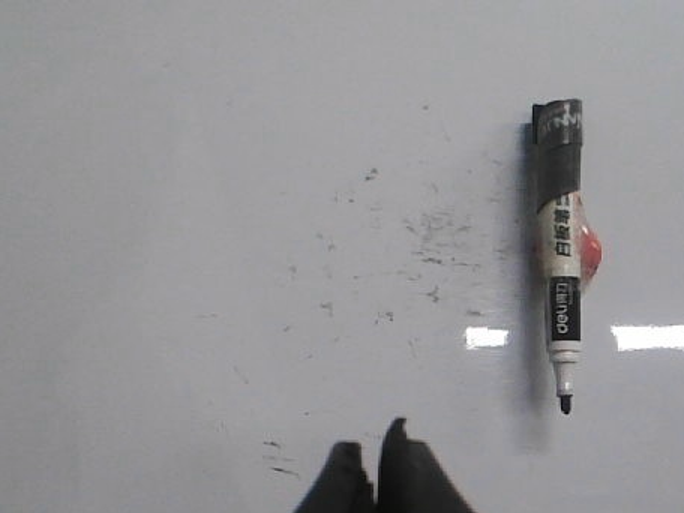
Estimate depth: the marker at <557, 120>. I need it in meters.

0.325 meters

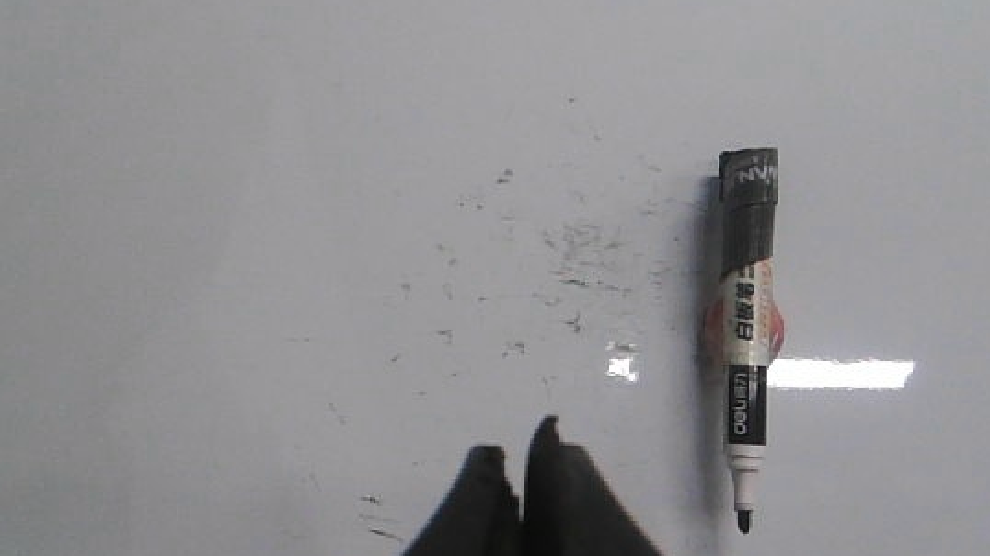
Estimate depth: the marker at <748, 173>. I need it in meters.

0.328 meters

